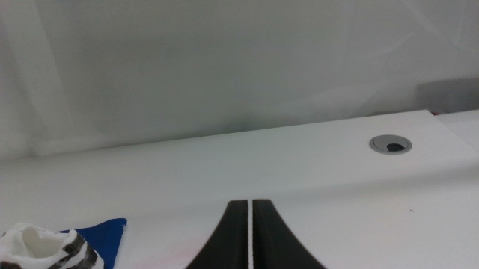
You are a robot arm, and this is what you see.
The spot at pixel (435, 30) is 12.7 centimetres above the table.
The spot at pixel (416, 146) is 0.0 centimetres above the table.
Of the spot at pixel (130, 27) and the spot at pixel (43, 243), the spot at pixel (43, 243) is lower.
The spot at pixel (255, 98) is 5.6 centimetres above the table.
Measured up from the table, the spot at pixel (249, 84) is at 8.2 centimetres.
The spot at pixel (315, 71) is 8.8 centimetres above the table.
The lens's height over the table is 26.4 centimetres.
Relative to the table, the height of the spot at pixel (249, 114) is 2.6 centimetres.
